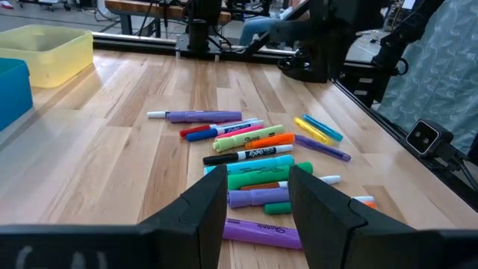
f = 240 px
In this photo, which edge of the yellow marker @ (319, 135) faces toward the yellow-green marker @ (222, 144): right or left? Left
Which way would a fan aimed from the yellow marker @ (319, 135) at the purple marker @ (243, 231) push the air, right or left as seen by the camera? Left
